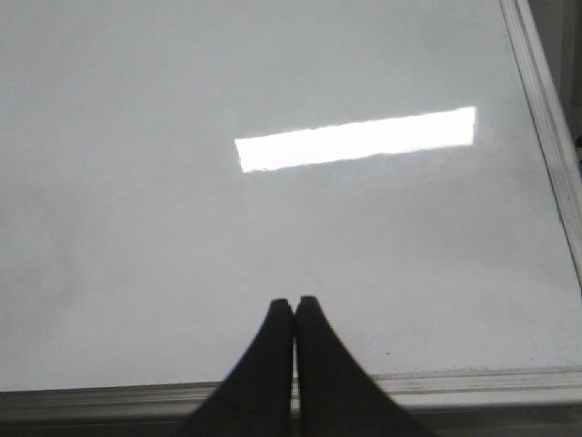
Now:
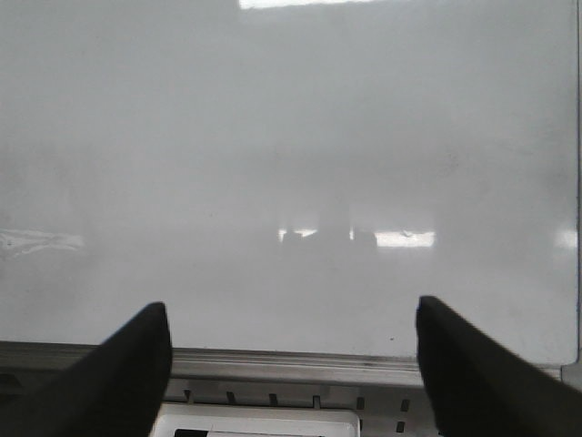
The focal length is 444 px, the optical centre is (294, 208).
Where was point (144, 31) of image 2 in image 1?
[138, 88]
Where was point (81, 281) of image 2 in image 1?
[51, 318]
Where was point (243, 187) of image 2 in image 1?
[224, 209]
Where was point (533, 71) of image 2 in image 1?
[484, 89]
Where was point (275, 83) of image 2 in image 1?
[254, 118]
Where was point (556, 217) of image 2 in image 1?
[536, 210]
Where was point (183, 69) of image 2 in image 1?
[171, 114]
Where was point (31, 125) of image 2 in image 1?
[26, 171]
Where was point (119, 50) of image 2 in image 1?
[115, 104]
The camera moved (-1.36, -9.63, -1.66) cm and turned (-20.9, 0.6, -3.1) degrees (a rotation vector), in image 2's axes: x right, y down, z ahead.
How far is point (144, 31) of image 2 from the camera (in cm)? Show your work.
In image 1: (138, 88)
Lens distortion: small
With the camera's turn undone = (138, 88) rotated by (20.9, -0.6, 3.1) degrees = (114, -127)
Shift in y = -127 - 31 = -158 px
Pixels from centre = -127 - 208 = -335 px
Depth = (focal length × move down - pixels from centre × move ahead) / shift = (444 × (-9.63) - (-335) × (-1.66)) / (-158) = (-4275.72 - 556.1) / (-158) = -4831.82 / (-158) = 30.6 cm
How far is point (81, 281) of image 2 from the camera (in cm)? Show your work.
In image 1: (51, 318)
Lens distortion: small
With the camera's turn undone = (51, 318) rotated by (20.9, -0.6, 3.1) degrees = (48, 141)
Shift in y = 141 - 281 = -140 px
Pixels from centre = 141 - 208 = -67 px
Depth = (focal length × move down - pixels from centre × move ahead) / shift = (444 × (-9.63) - (-67) × (-1.66)) / (-140) = (-4275.72 - 111.22) / (-140) = -4386.94 / (-140) = 31.3 cm
